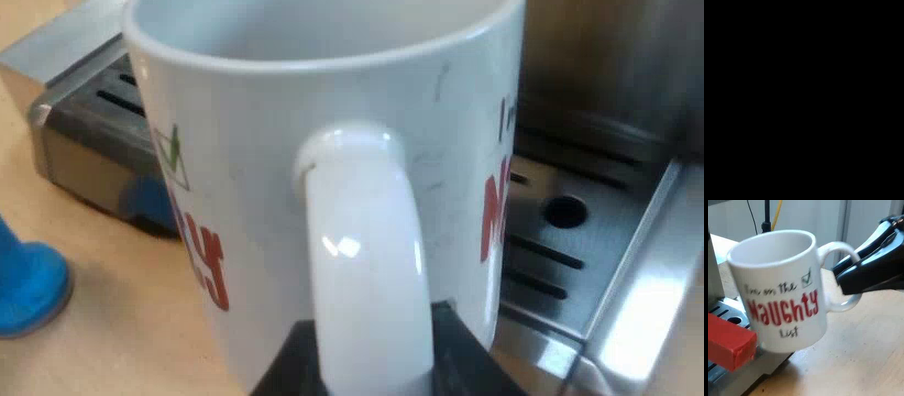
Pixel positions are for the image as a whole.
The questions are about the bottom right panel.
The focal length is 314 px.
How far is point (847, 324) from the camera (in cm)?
54.0
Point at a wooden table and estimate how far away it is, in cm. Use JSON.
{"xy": [876, 356], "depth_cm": 47.4}
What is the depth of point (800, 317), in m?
0.29
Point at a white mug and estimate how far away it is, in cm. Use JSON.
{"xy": [783, 293], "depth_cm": 26.8}
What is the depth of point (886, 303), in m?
0.61
